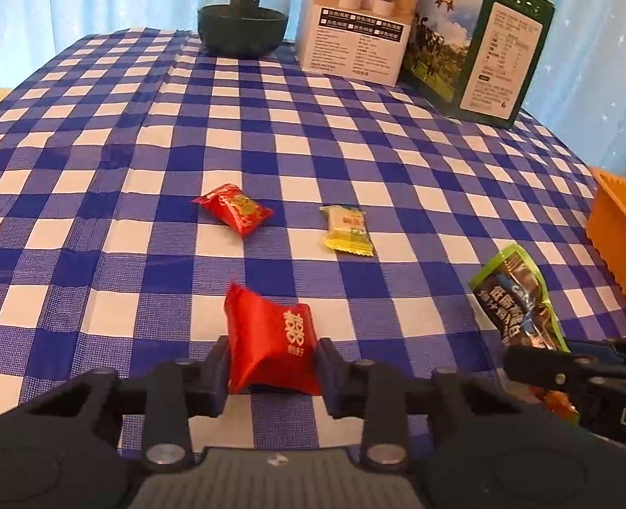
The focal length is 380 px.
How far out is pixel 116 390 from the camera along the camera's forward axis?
0.266ft

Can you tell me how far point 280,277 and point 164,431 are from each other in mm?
149

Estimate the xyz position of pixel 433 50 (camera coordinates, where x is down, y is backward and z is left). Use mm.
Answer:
(-273, -438, -169)

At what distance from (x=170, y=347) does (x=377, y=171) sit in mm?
218

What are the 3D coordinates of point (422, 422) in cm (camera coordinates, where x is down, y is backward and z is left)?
(7.9, -16.1, -5.3)

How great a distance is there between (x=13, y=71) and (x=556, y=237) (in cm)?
127.2

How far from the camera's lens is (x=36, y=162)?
231mm

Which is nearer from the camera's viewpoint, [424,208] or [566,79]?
[424,208]

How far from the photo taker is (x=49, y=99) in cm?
29.8

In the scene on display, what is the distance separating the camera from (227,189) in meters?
0.231

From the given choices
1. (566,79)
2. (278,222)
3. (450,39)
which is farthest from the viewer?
(566,79)

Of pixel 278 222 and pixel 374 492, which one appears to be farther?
pixel 278 222

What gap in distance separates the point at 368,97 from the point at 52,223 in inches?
14.41

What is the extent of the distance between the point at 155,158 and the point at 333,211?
0.456 feet

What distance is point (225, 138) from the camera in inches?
11.59

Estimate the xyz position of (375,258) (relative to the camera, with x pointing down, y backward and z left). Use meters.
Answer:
(0.002, -0.238, -0.040)

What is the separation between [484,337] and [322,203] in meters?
0.142

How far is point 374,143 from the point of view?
0.339 meters

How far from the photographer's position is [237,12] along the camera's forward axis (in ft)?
1.395

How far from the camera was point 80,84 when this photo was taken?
33.3cm

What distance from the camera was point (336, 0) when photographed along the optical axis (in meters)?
0.392

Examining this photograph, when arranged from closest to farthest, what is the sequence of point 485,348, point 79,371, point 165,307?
point 79,371
point 165,307
point 485,348

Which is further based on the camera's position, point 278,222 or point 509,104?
point 509,104
